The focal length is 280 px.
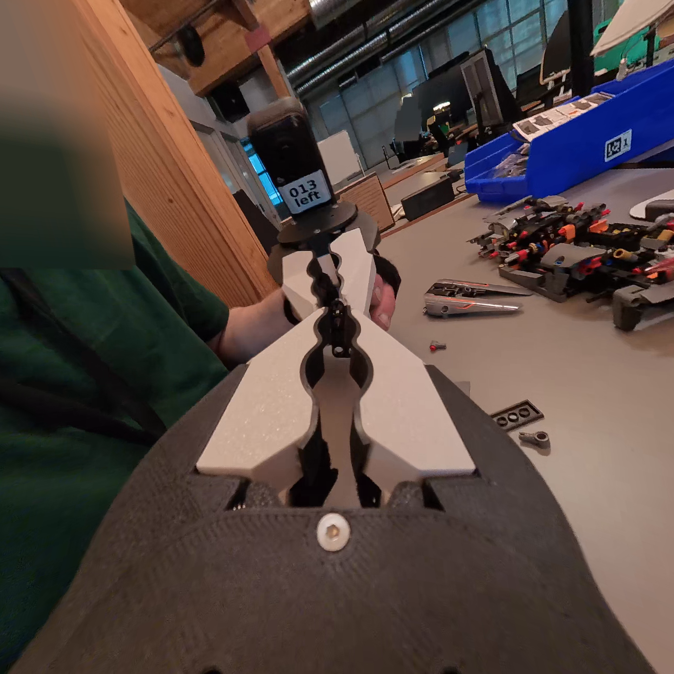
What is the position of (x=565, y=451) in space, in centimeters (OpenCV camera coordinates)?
(13.5, 6.8, 16.7)

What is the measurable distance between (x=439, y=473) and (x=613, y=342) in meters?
0.236

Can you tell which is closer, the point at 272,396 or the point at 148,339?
the point at 272,396

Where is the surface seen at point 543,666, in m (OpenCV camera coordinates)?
(0.027, 0.043, 0.037)

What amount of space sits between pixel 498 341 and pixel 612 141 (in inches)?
18.16

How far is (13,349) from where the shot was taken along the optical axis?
183 mm

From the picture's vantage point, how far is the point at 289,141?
8.15 inches

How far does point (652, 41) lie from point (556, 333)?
2.429 m

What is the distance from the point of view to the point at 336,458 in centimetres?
23.7

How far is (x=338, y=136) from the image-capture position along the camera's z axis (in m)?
4.256

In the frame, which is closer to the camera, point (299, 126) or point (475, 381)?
point (299, 126)

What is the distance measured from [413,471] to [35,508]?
0.224 metres

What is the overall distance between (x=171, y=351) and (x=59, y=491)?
14.6 centimetres

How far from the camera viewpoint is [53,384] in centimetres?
19.6

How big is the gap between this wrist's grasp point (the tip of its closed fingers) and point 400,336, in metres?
0.208

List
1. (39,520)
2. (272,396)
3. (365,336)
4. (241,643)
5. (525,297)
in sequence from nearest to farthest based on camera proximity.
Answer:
(241,643), (272,396), (365,336), (39,520), (525,297)

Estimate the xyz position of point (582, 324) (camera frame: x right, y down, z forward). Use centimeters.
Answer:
(20.6, -1.0, 23.7)

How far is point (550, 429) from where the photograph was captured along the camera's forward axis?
180 mm

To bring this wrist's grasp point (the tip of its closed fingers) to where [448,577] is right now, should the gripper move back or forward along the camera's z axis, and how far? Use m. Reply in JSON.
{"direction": "back", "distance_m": 0.108}

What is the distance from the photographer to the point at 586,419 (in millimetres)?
176

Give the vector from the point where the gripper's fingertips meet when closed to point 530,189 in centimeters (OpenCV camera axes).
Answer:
(32.0, -23.0, 31.5)

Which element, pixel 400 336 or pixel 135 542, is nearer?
pixel 135 542

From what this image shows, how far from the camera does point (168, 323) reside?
30.7cm

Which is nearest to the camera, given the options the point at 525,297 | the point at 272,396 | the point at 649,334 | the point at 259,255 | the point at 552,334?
the point at 272,396

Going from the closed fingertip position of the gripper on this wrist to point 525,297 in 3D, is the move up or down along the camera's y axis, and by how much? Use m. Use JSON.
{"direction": "up", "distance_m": 0.027}

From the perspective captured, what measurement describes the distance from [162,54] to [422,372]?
563.9 cm

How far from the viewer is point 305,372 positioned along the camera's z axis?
0.302ft
